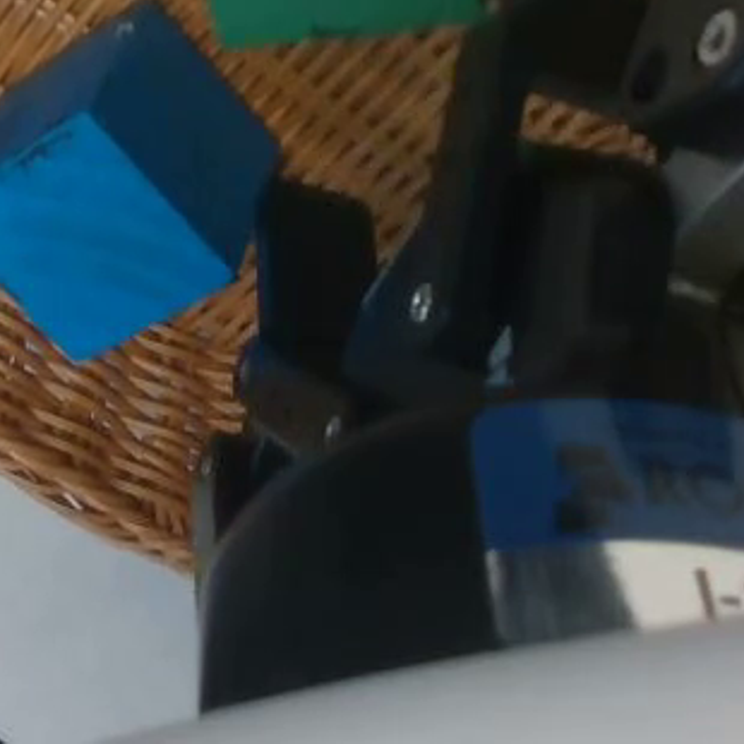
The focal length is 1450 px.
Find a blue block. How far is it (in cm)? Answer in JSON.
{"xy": [104, 190], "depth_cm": 29.7}
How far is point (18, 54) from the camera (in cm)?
34.9
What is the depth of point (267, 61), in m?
0.331
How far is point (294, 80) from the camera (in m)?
0.333
